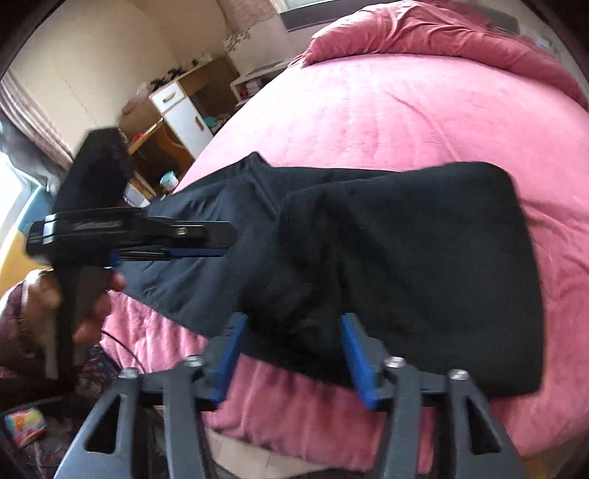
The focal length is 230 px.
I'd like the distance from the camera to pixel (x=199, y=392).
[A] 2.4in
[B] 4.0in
[A]
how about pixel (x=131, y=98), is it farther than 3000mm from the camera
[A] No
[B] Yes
[A]
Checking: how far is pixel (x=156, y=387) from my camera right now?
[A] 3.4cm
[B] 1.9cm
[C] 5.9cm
[C]
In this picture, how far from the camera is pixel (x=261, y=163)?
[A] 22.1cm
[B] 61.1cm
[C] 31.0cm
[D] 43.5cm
[C]
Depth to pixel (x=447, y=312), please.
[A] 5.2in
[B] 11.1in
[A]
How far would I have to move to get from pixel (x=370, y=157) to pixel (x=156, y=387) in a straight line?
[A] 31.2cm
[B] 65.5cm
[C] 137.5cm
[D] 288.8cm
[A]
